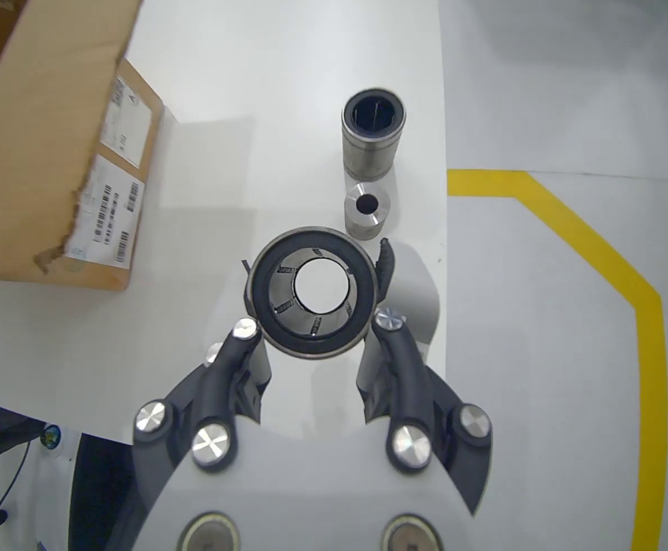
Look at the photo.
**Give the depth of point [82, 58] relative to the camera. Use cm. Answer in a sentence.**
Relative to the camera, point [82, 58] sits at a depth of 11.8 cm.

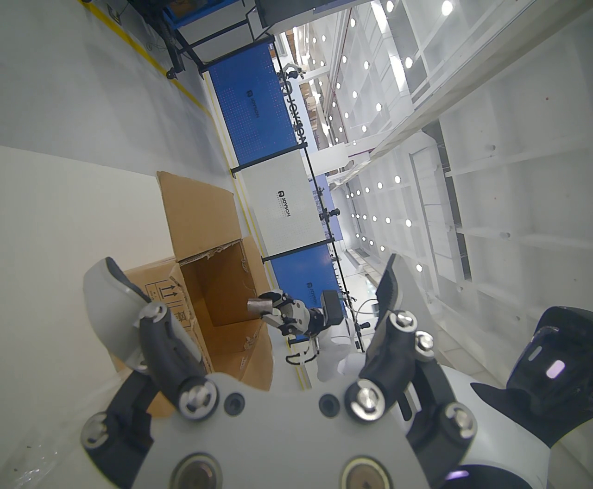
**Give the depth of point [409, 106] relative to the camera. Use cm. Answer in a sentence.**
Relative to the camera, point [409, 106] sits at a depth of 468.2 cm.

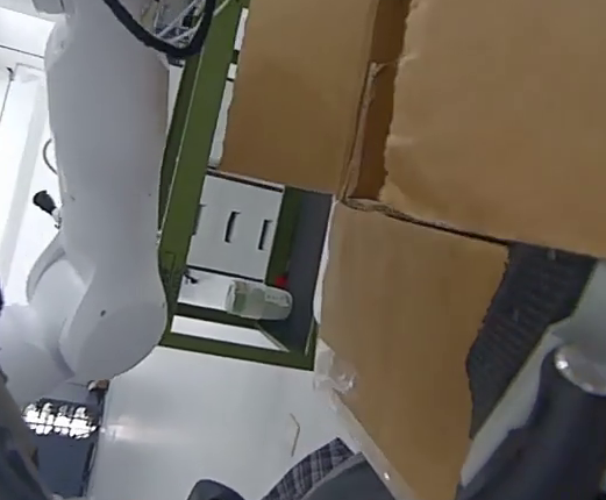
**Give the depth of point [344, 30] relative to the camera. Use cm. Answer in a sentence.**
Relative to the camera, point [344, 30] sits at a depth of 36.0 cm.

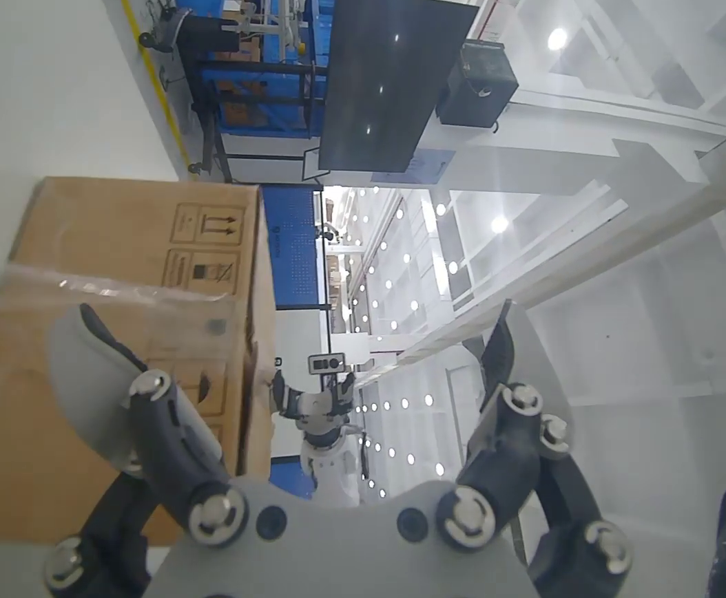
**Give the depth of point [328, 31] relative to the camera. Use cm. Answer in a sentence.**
Relative to the camera, point [328, 31] sits at a depth of 259.6 cm.

